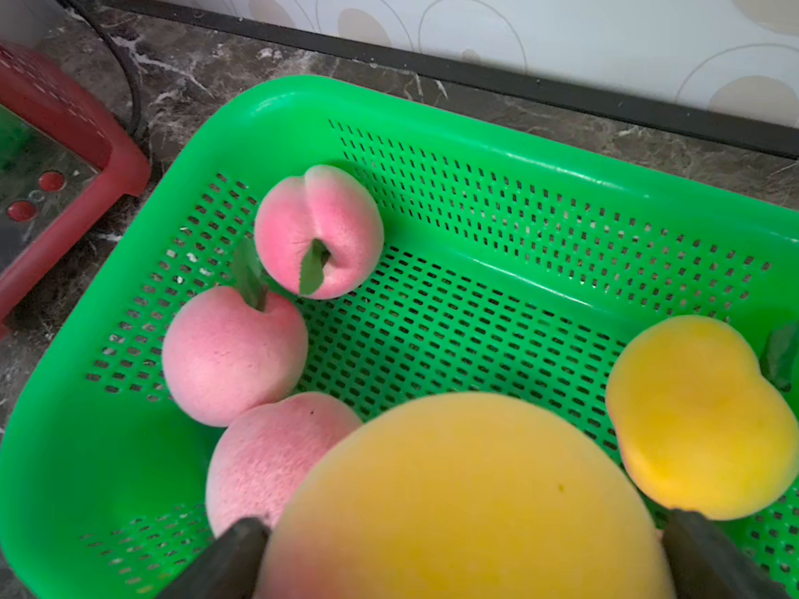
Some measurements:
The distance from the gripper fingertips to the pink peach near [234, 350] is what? The pink peach near [234, 350] is 0.195 meters away.
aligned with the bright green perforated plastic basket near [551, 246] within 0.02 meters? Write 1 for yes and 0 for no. 0
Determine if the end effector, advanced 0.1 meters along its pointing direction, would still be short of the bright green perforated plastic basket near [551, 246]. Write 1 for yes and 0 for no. 1
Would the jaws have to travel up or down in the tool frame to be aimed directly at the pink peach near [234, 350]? You'd move down.
